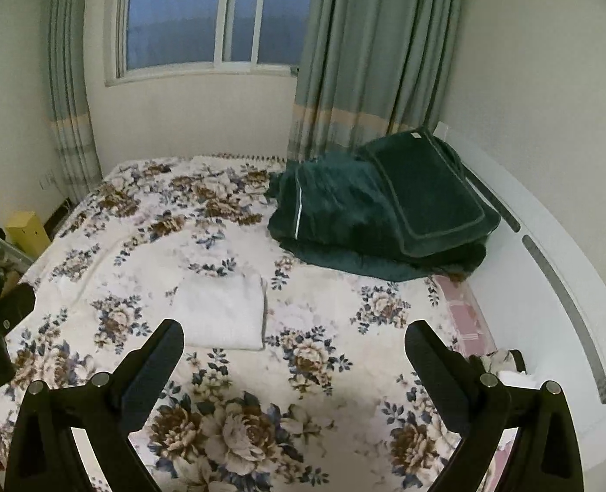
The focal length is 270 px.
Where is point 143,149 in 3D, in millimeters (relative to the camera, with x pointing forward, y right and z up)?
(1506, -1089, 666)

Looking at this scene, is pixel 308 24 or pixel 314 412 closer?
pixel 314 412

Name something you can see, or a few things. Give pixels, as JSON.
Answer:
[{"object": "white headboard", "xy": [557, 280]}]

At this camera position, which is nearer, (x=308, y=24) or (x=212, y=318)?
(x=212, y=318)

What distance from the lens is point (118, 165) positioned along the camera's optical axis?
49.15 inches

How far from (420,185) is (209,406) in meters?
0.965

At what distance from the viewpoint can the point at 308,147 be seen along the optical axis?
150.0 cm

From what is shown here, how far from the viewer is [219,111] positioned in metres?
1.405

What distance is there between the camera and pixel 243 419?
0.513 m

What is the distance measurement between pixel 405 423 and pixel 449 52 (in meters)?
1.733

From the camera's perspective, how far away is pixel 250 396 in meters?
0.559

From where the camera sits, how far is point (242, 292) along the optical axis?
754mm

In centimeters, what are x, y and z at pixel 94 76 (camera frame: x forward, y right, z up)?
(108.9, -137.8, 113.8)

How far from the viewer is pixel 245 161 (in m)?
1.340

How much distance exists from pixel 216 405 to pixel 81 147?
1.882m

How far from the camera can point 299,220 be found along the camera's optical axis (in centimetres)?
88.2

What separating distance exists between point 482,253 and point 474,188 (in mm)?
383

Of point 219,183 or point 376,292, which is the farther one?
point 219,183
